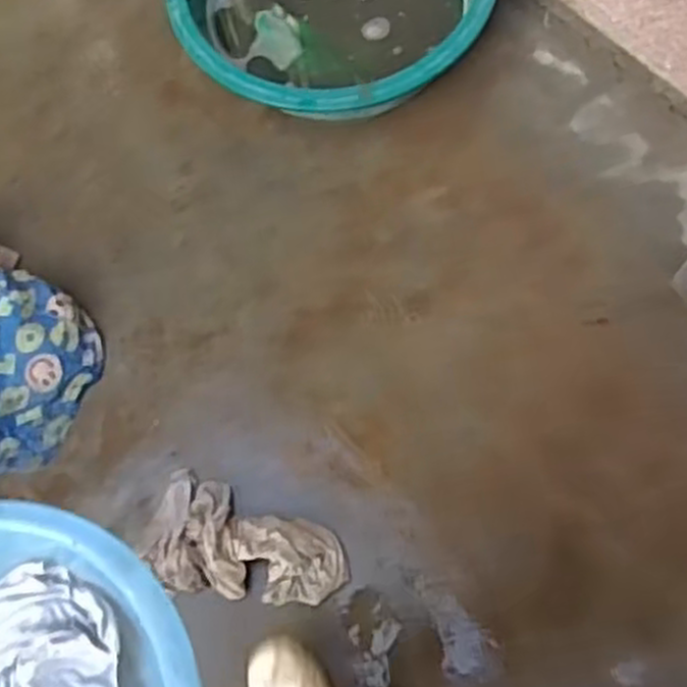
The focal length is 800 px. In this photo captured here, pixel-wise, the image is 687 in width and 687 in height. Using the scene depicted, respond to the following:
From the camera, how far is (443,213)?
136.6 centimetres

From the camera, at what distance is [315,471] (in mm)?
1284

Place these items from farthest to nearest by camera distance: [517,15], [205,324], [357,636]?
[517,15], [205,324], [357,636]

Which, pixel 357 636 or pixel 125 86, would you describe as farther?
pixel 125 86

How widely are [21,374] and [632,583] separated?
3.306 feet

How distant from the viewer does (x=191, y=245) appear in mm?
1412

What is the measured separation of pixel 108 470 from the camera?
4.236 feet

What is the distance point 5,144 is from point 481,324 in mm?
1012

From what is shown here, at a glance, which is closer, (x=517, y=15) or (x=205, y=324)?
(x=205, y=324)

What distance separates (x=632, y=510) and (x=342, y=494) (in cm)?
44.9

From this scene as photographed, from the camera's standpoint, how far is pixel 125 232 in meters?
1.462

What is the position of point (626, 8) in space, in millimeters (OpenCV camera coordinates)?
(490, -579, 1311)

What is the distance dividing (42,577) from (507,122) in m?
1.194

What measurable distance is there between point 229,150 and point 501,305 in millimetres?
594

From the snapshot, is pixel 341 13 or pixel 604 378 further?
pixel 341 13

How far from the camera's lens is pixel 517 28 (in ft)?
4.858

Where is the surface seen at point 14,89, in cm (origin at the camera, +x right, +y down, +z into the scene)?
(-67.5, -52.5, 163.2)

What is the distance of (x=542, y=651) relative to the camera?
1.267 meters

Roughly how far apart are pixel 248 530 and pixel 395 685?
29.9 centimetres

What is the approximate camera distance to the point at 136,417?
1.325m

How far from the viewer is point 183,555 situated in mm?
1227

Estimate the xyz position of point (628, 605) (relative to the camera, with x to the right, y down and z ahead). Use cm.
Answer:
(43.3, 39.2, 126.3)

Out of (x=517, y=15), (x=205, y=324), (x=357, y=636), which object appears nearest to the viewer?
(x=357, y=636)
